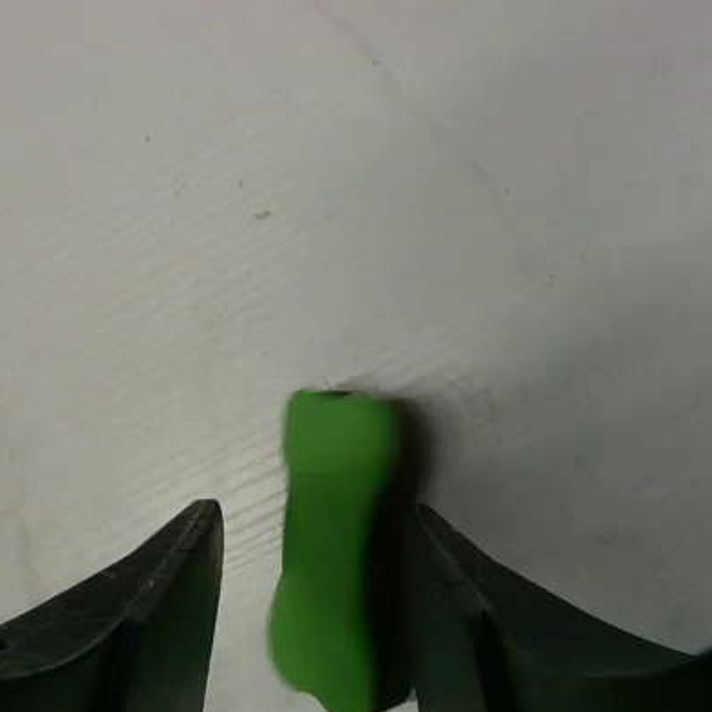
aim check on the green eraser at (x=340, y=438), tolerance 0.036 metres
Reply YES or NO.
YES

